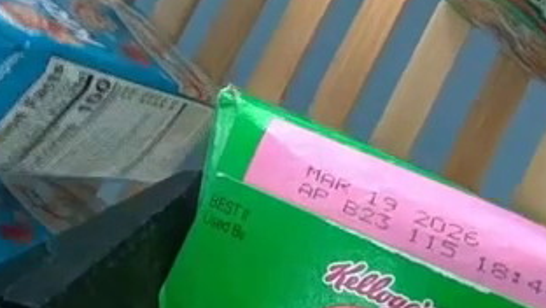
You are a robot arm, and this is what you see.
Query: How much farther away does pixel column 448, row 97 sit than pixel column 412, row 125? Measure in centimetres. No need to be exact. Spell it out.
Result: sixteen centimetres
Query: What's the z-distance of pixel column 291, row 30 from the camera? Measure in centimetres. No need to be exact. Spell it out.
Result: twenty-two centimetres
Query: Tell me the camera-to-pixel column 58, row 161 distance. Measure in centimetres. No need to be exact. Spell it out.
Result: sixteen centimetres
